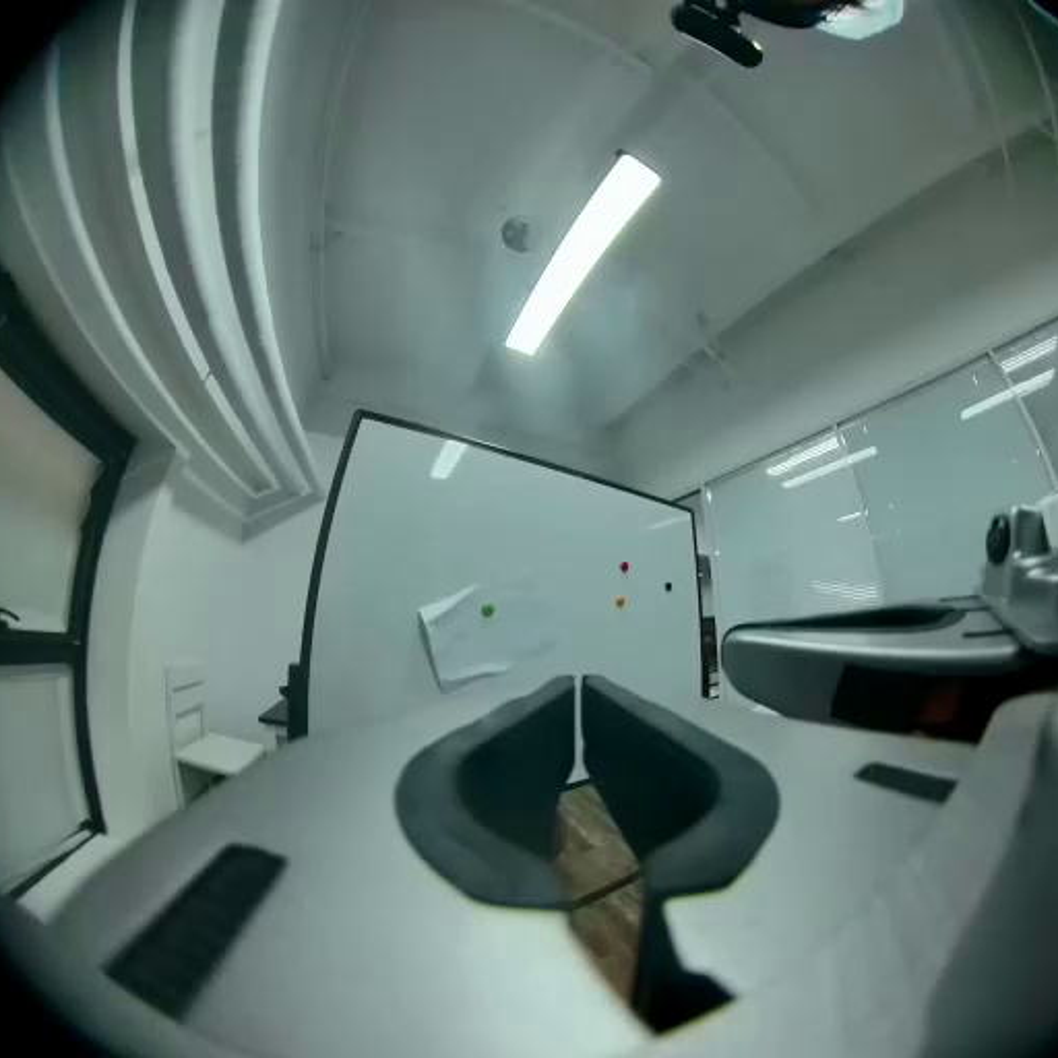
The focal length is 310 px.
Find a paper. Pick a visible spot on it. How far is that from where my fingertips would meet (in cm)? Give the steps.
Where the fingertips would meet: at (595, 669), depth ≈ 11.0 cm
Paper: at (470, 645), depth ≈ 64.6 cm
Ahead = object depth - fingertip depth = 64.6 - 11.0 = 53.6 cm
Right of the fingertips ≈ -23.9 cm
Down from the fingertips ≈ 21.2 cm
Distance = √(ahead² + right² + down²) = √(53.6² + (-23.9)² + 21.2²) = 62.4 cm
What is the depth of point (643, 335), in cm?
215.9
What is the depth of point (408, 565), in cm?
62.3
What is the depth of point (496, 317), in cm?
196.8
